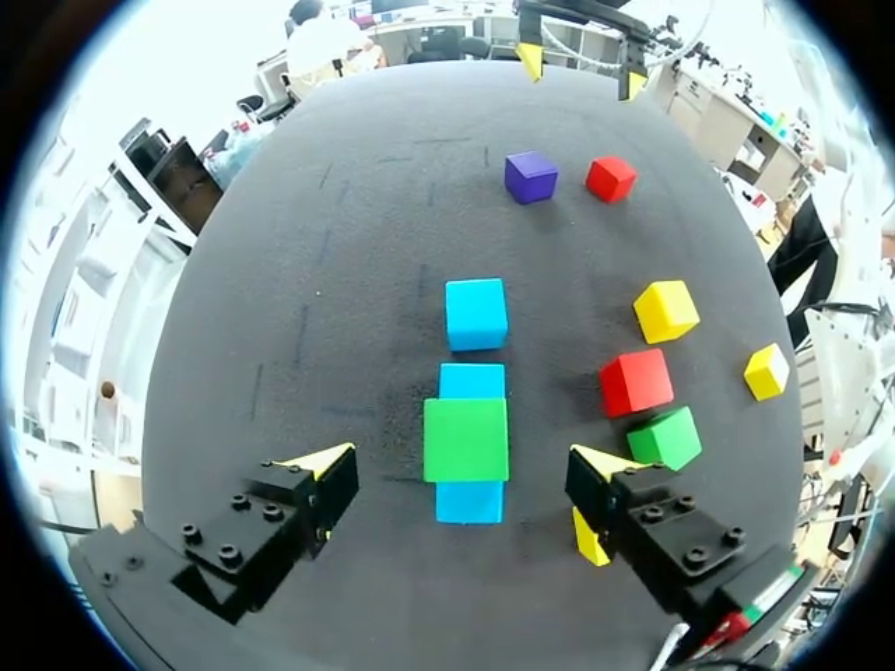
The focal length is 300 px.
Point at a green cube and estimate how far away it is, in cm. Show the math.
Location: (464, 432)
Edges: (424, 440), (506, 440)
Size in the image = 506 − 424 = 82 px
Actual size ≈ 3.0 cm
Distance from the camera = focal length × actual size ÷ size in the image = 300 × 3.0 ÷ 82 = 11.0 cm
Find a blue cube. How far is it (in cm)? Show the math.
Location: (477, 322)
Edges: (446, 317), (506, 312)
Size in the image = √((506 − 446)² + (317 − 312)²) = 60 px
Actual size ≈ 3.1 cm
Distance from the camera = focal length × actual size ÷ size in the image = 300 × 3.1 ÷ 60 = 15.5 cm
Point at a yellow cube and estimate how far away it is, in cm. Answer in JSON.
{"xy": [666, 311], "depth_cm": 14.7}
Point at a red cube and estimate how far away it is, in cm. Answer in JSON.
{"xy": [635, 380], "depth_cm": 13.5}
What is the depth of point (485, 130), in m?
0.261
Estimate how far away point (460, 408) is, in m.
0.108
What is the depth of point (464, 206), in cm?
21.7
